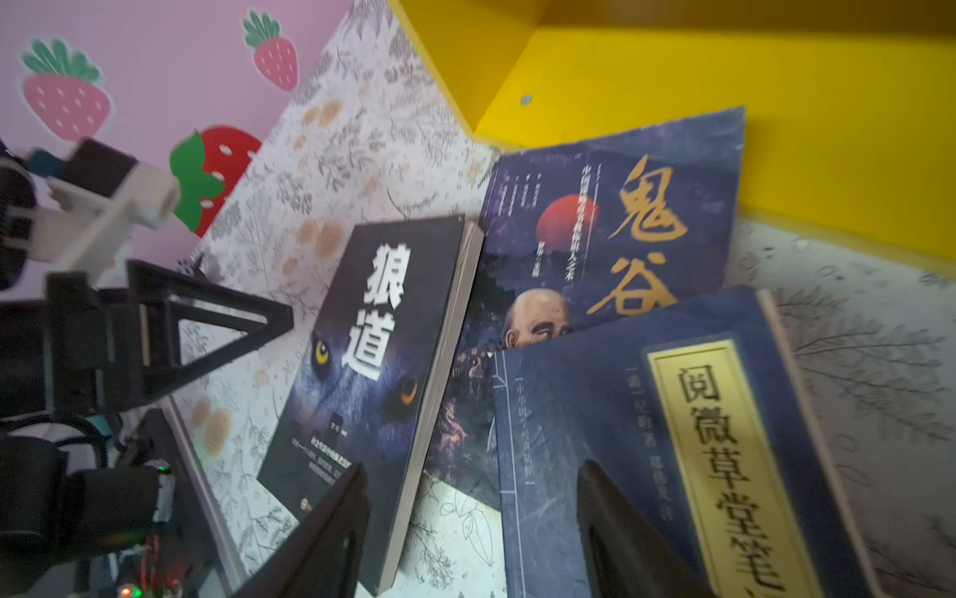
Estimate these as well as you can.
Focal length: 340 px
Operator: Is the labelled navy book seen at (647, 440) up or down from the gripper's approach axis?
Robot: Down.
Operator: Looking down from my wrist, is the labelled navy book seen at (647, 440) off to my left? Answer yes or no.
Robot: No.
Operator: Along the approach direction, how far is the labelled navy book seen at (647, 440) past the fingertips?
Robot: 3.2cm.
